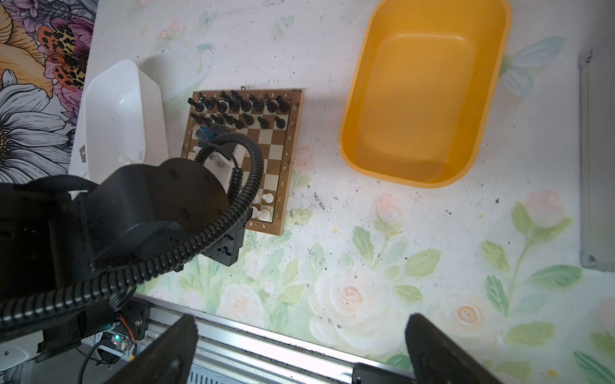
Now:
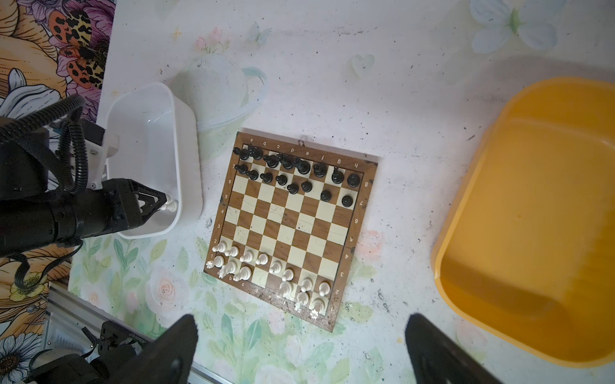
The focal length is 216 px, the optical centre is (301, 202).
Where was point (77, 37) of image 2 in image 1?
[63, 47]
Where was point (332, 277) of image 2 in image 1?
[274, 188]
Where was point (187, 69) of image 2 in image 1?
[153, 55]
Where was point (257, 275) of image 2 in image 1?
hidden
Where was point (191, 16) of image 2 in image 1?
[155, 15]
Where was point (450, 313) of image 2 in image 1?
[371, 196]
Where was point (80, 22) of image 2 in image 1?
[65, 35]
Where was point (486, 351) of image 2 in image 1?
[401, 220]
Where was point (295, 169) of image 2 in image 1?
[240, 109]
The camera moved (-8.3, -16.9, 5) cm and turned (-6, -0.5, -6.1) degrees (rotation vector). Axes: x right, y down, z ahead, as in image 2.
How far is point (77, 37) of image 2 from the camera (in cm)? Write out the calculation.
Same point in image 1: (63, 47)
Lens distortion: small, but non-square pixels can throw off triangulation
Depth by eye ≈ 50.2 cm
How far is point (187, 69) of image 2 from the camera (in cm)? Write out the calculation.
Same point in image 1: (153, 55)
Lens distortion: small, but non-square pixels can throw off triangulation
Depth by eye ≈ 43.0 cm
